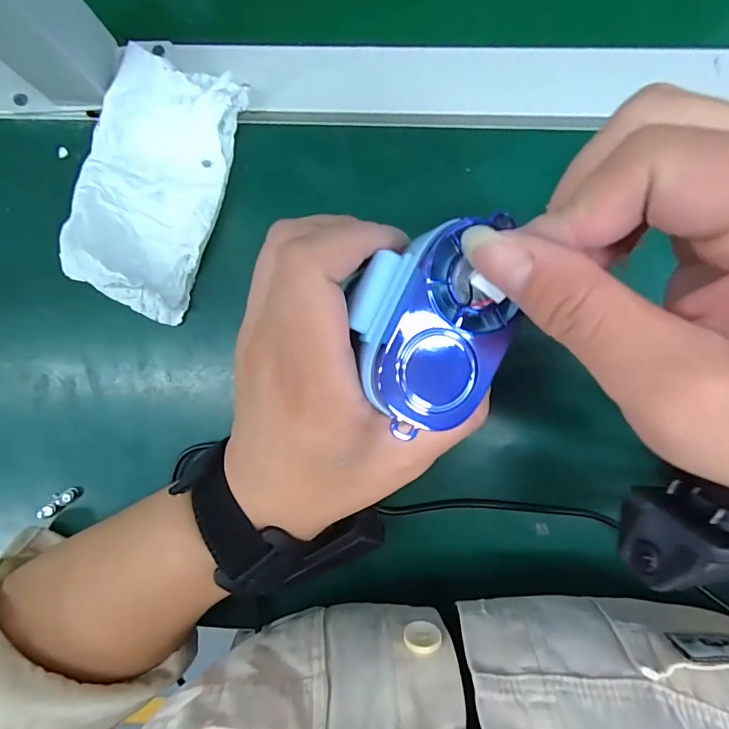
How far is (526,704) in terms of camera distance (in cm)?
15.3

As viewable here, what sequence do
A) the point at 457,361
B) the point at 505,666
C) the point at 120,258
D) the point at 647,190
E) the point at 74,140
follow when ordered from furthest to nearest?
1. the point at 74,140
2. the point at 120,258
3. the point at 505,666
4. the point at 457,361
5. the point at 647,190

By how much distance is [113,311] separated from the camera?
0.261 m

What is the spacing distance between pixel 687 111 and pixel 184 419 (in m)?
0.261

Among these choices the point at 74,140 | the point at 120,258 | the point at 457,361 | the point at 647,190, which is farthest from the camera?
the point at 74,140

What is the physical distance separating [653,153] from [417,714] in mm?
183

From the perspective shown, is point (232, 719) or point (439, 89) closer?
point (232, 719)

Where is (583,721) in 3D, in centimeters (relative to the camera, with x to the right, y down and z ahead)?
(7.2, 11.7, 14.8)

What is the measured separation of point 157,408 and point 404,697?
196 mm

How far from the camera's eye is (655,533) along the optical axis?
0.156m

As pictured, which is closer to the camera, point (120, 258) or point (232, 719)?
point (232, 719)

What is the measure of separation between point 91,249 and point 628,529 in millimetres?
286

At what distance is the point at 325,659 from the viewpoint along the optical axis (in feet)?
0.575

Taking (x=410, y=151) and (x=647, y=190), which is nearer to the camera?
(x=647, y=190)

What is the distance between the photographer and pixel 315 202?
271 millimetres

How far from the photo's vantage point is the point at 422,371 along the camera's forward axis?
13.5 centimetres

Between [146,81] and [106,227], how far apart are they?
3.34 inches

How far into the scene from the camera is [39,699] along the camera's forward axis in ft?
0.588

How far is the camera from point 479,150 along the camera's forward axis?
257 millimetres

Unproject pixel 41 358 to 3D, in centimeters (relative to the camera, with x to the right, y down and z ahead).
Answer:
(-19.7, -0.4, 27.5)

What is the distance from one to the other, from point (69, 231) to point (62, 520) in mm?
171

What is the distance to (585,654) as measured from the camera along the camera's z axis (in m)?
0.164

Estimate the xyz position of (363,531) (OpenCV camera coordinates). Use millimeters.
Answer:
(0, 80, 217)
